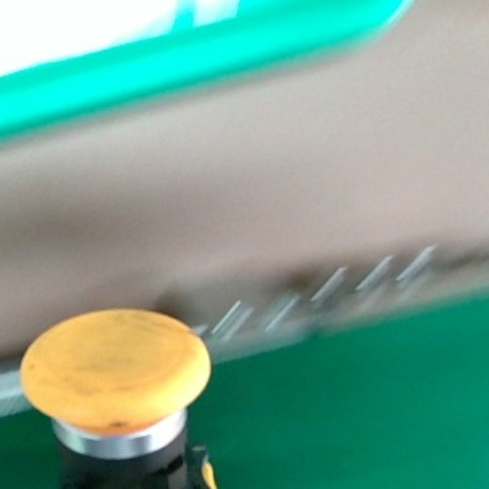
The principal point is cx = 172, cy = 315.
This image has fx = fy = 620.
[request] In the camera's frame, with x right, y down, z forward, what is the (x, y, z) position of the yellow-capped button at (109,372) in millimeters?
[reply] [-13, 12, 132]
